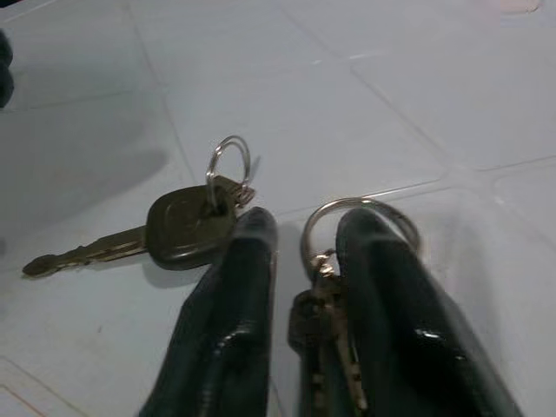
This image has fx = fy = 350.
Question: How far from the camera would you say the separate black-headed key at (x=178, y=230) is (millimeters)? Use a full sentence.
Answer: From the lens, the separate black-headed key at (x=178, y=230) is about 115 millimeters away.

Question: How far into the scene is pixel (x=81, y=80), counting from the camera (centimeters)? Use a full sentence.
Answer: Pixel (x=81, y=80) is at a depth of 20.3 centimeters.

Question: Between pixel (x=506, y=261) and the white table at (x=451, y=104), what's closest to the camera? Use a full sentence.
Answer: Looking at pixel (x=506, y=261) and the white table at (x=451, y=104), the camera sits closer to pixel (x=506, y=261).

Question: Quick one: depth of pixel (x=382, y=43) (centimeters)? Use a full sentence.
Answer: The depth of pixel (x=382, y=43) is 22.2 centimeters.

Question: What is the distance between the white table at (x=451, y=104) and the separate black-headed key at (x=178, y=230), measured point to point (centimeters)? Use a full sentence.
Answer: distance from the white table at (x=451, y=104) to the separate black-headed key at (x=178, y=230) is roughly 14.6 centimeters

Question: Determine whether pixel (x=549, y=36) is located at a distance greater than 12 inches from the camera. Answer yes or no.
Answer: no

